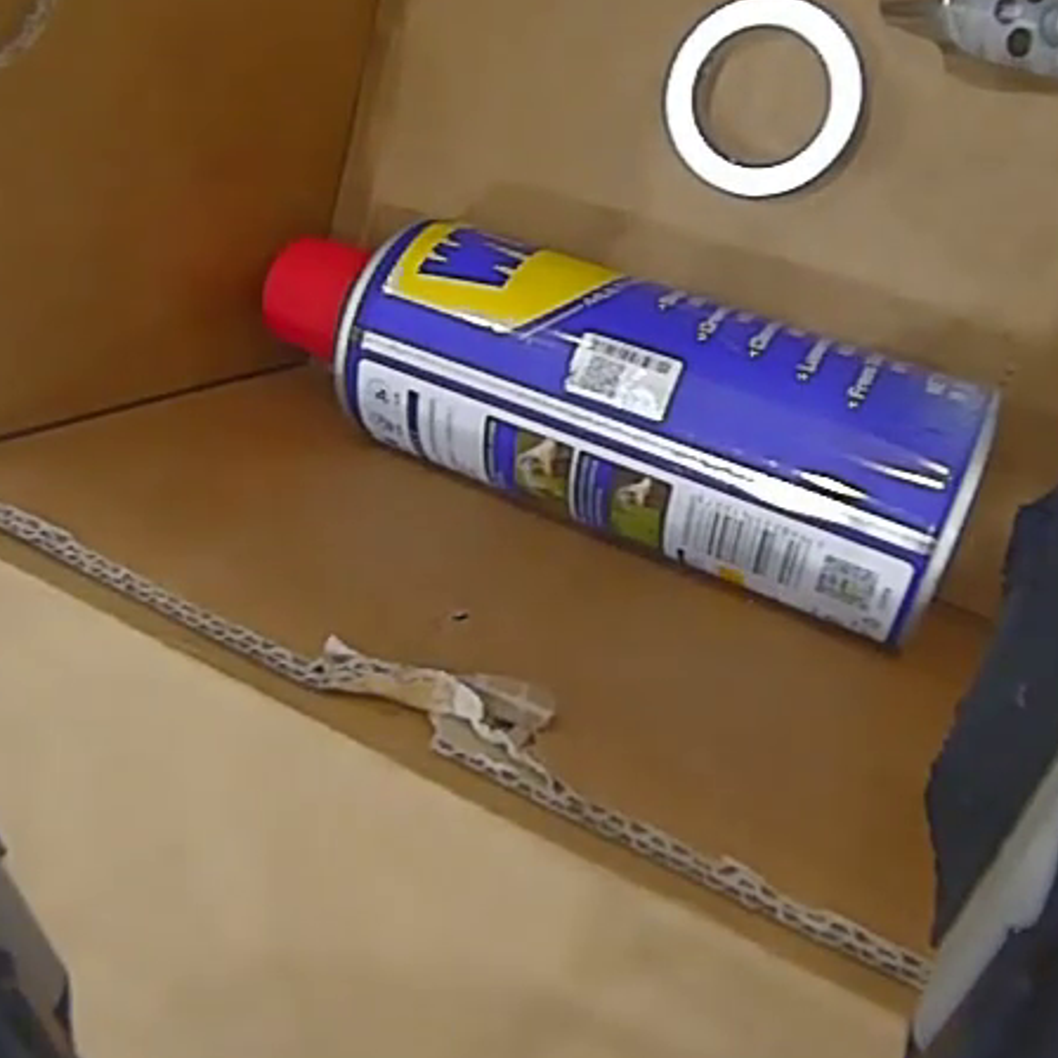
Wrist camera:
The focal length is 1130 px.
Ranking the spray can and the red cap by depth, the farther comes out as the red cap.
